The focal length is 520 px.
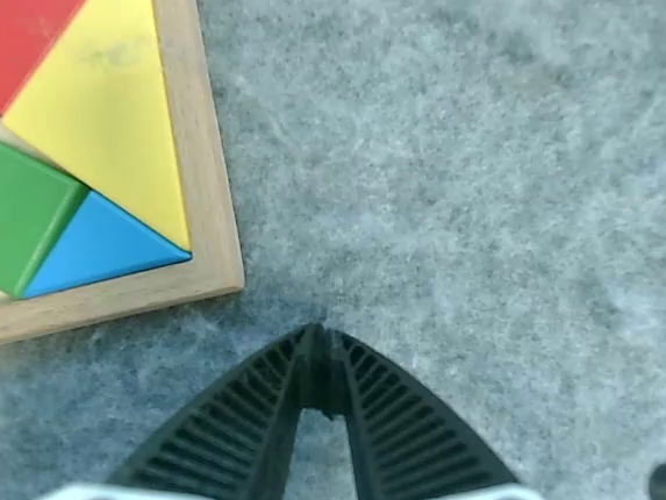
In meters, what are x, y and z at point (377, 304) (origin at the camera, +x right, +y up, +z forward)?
(0.011, -0.014, 0.134)

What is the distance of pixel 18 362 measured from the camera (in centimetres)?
15.0

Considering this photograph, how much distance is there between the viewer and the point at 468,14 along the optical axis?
138 mm

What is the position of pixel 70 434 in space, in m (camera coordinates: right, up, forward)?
(-0.070, -0.049, 0.145)

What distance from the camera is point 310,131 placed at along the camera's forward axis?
0.468ft

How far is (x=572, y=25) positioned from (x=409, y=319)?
8.7 centimetres

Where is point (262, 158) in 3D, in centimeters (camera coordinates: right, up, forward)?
(-1.9, 2.5, 14.4)

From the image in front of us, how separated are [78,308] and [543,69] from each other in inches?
5.32

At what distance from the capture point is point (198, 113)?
0.14 m

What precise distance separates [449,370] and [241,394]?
0.05 m

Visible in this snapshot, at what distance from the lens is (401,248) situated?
5.29 inches

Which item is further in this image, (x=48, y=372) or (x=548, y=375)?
(x=48, y=372)

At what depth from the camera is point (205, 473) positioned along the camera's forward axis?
0.278 feet

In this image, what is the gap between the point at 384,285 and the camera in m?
0.13

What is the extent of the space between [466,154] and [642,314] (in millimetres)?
57

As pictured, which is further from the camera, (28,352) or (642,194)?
(28,352)

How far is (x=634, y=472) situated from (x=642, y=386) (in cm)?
1.9

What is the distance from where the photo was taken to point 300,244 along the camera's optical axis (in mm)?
139

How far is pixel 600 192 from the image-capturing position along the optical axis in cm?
12.7

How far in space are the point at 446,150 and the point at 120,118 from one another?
0.286 feet
